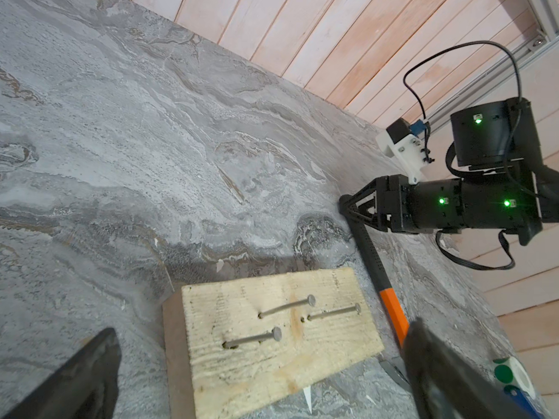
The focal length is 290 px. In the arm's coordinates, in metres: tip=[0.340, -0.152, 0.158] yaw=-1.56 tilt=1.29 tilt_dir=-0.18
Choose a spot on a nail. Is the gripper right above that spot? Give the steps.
Nail: at (230, 344)
Where the gripper would land: (138, 398)
Error right in the image ≈ 0.042 m
Error up in the image ≈ 0.026 m
Image right, in the arm's axes = (cos(yaw), sin(yaw)) = (cos(-1.56), sin(-1.56)) = (0.011, -1.000)
Image up, in the arm's axes = (-sin(yaw), cos(yaw)) = (1.000, 0.011)
Move = error right × image right + error up × image up = 0.042 × (0.011, -1.000) + 0.026 × (1.000, 0.011) = (0.026, -0.042) m
Goal = tip + move = (0.340, -0.152) + (0.026, -0.042) = (0.366, -0.194) m
Length of the move = √(0.026² + (-0.042)²) = 0.049 m
Lined up (within 0.02 m)? 0.049 ≥ 0.02, so no
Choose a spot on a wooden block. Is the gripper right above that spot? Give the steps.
Wooden block: at (224, 383)
Where the gripper would land: (138, 398)
Error right in the image ≈ 0.041 m
Error up in the image ≈ 0.006 m
Image right, in the arm's axes = (cos(yaw), sin(yaw)) = (cos(-1.56), sin(-1.56)) = (0.011, -1.000)
Image up, in the arm's axes = (-sin(yaw), cos(yaw)) = (1.000, 0.011)
Move = error right × image right + error up × image up = 0.041 × (0.011, -1.000) + 0.006 × (1.000, 0.011) = (0.006, -0.041) m
Goal = tip + move = (0.340, -0.152) + (0.006, -0.041) = (0.346, -0.193) m
Length of the move = √(0.006² + (-0.041)²) = 0.041 m
Lined up (within 0.02 m)? 0.041 ≥ 0.02, so no
